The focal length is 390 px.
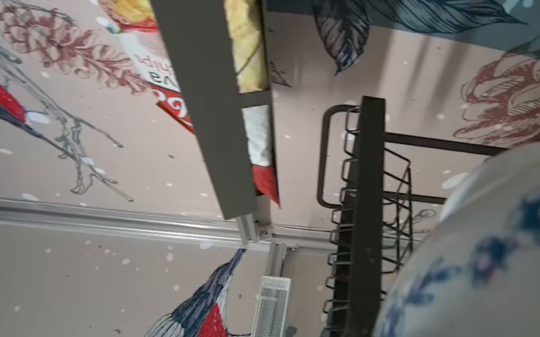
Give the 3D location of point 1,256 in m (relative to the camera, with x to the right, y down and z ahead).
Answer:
(-0.487, 0.148, 0.942)

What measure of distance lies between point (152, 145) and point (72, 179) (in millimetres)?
227

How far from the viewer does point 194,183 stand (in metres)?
0.788

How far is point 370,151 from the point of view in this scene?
0.256 metres

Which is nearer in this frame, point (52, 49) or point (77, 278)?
point (52, 49)

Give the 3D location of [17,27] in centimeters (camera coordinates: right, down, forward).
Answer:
(-28.4, -16.1, 54.7)

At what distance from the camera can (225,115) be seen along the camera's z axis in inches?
11.90

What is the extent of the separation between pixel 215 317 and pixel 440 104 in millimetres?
597

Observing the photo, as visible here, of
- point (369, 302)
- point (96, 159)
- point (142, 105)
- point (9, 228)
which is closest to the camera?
point (369, 302)

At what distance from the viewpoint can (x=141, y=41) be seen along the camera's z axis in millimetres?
339

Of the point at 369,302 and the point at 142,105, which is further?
the point at 142,105

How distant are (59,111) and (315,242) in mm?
501

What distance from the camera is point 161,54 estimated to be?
0.344 m

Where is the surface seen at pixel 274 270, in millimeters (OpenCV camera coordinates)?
(22, 191, 847)

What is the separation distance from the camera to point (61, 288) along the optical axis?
35.62 inches

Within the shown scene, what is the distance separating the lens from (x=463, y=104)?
1.536 ft

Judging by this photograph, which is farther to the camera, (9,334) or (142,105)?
(9,334)

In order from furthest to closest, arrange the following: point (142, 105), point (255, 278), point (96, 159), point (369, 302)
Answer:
1. point (255, 278)
2. point (96, 159)
3. point (142, 105)
4. point (369, 302)

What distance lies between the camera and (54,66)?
0.595 meters

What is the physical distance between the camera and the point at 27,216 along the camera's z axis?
3.139 feet

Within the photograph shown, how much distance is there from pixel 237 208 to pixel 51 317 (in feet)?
1.994

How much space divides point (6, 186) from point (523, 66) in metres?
0.944

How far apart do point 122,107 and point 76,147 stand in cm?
16.2
